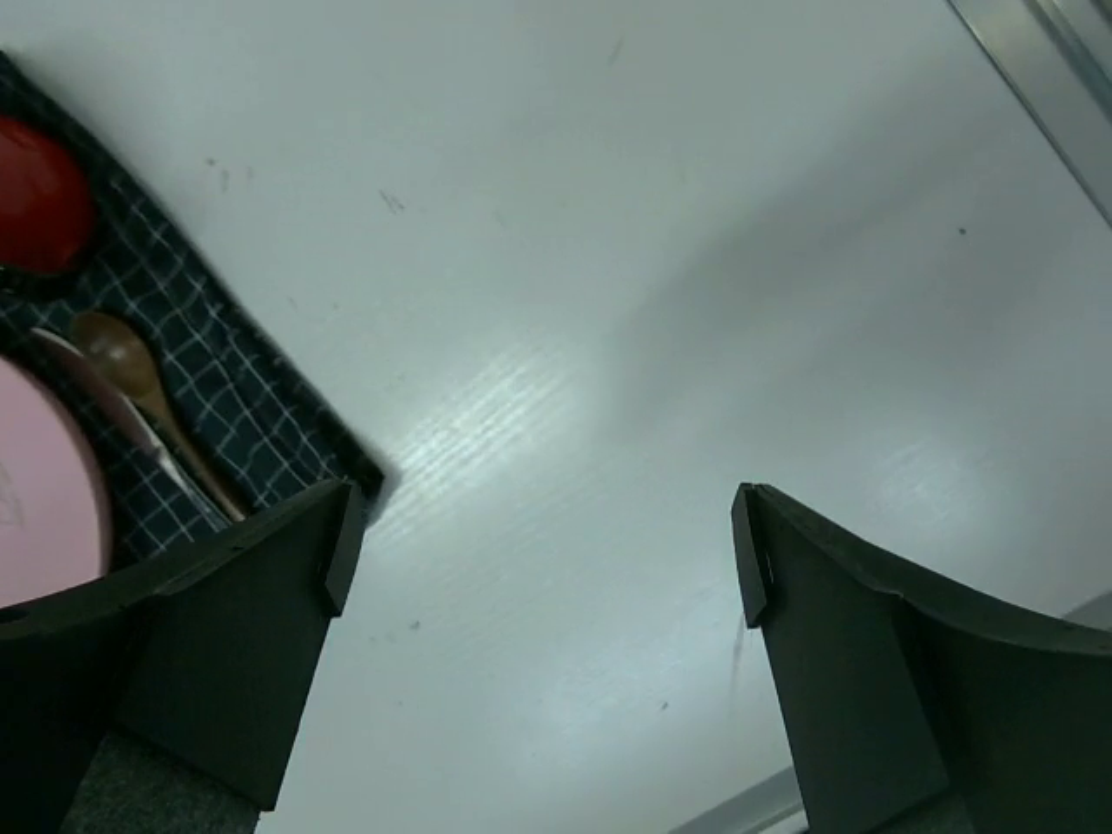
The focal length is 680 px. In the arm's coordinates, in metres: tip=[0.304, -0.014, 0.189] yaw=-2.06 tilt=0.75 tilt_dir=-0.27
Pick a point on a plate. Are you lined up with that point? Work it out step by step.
Plate: at (56, 516)
Going straight down, the gripper lands at: (633, 403)
Gap right in the image ≈ -0.312 m
Gap up in the image ≈ -0.070 m
Image right, in the arm's axes = (cos(yaw), sin(yaw)) = (cos(-2.06), sin(-2.06)) = (-0.470, -0.883)
Image up, in the arm's axes = (-sin(yaw), cos(yaw)) = (0.883, -0.470)
Move = gap right × image right + gap up × image up = -0.312 × (-0.470, -0.883) + (-0.070) × (0.883, -0.470) = (0.085, 0.308) m
New position = tip + move = (0.304, -0.014) + (0.085, 0.308) = (0.389, 0.294) m
Distance to move = √(0.085² + 0.308²) = 0.320 m
Lined up (within 0.02 m)? 0.320 ≥ 0.02, so no
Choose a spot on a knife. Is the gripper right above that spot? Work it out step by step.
Knife: at (110, 400)
Going straight down, the gripper lands at: (633, 403)
Gap right in the image ≈ -0.267 m
Gap up in the image ≈ -0.004 m
Image right, in the arm's axes = (cos(yaw), sin(yaw)) = (cos(-2.06), sin(-2.06)) = (-0.470, -0.883)
Image up, in the arm's axes = (-sin(yaw), cos(yaw)) = (0.883, -0.470)
Move = gap right × image right + gap up × image up = -0.267 × (-0.470, -0.883) + (-0.004) × (0.883, -0.470) = (0.122, 0.238) m
New position = tip + move = (0.304, -0.014) + (0.122, 0.238) = (0.426, 0.224) m
Distance to move = √(0.122² + 0.238²) = 0.267 m
Lined up (within 0.02 m)? 0.267 ≥ 0.02, so no
